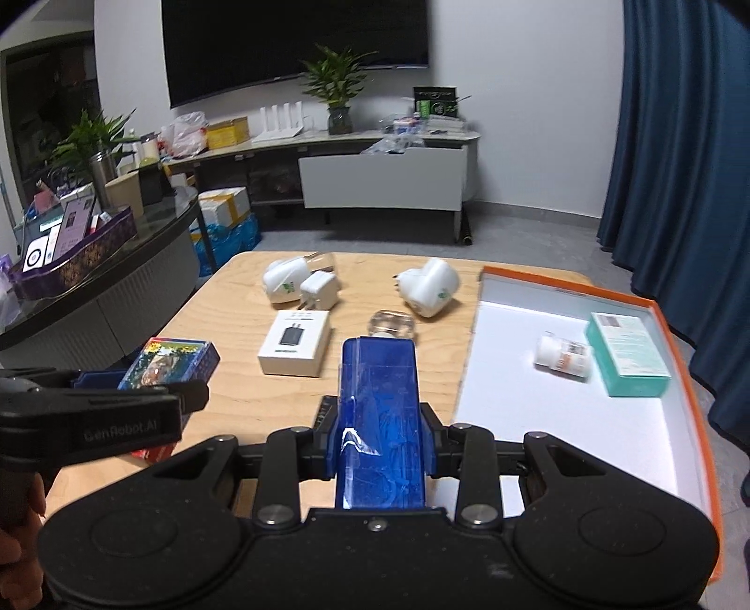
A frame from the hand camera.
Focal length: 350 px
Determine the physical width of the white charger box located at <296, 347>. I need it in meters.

~0.062 meters

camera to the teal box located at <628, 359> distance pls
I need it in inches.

~10.4 inches

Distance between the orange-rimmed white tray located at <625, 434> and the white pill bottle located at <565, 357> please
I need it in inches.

~3.6 inches

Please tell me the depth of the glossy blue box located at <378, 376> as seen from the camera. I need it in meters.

~0.125 meters

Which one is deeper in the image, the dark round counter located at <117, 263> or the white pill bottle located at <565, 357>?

the dark round counter

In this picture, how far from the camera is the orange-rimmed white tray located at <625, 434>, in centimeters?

~23.7 centimeters

